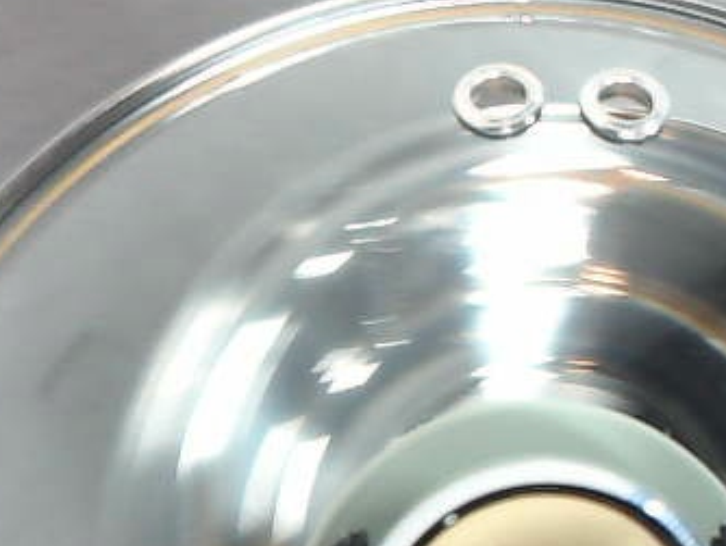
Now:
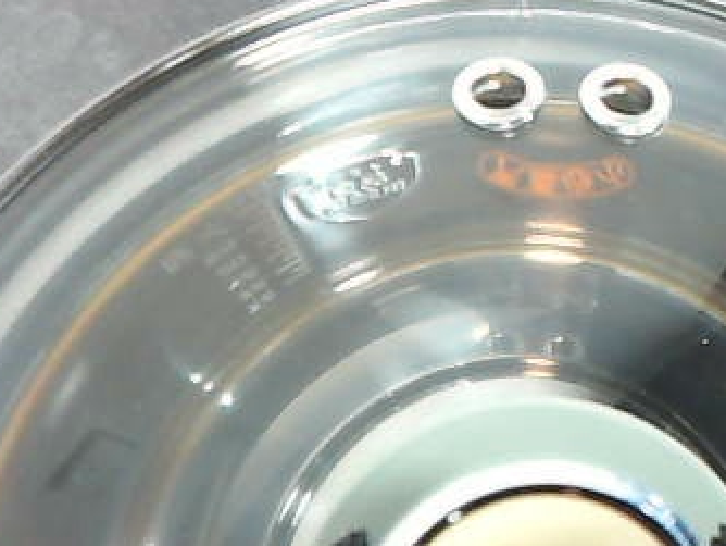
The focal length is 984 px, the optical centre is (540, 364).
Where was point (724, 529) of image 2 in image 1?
moved
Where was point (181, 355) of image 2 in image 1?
[391, 300]
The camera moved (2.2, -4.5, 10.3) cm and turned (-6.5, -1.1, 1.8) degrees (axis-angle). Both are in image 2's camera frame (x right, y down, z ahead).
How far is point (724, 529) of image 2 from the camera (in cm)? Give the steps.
In image 1: it moved, so can't triangulate
Depth ≈ 12.8 cm
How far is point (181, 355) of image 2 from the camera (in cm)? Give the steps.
In image 1: (391, 300)
Lens distortion: small
Without the rotation = (391, 300) rotated by (6.5, 1.1, -1.8) degrees = (405, 191)
Shift in x = 405 − 181 = 224 px
Pixels from centre = 405 − 540 = -135 px
Depth = (focal length × move right − pixels from centre × move ahead) / shift = (984 × 2.2 − (-135) × 10.3) / 224 = (2164.8 − (-1390.5)) / 224 = 3555.3 / 224 = 15.9 cm
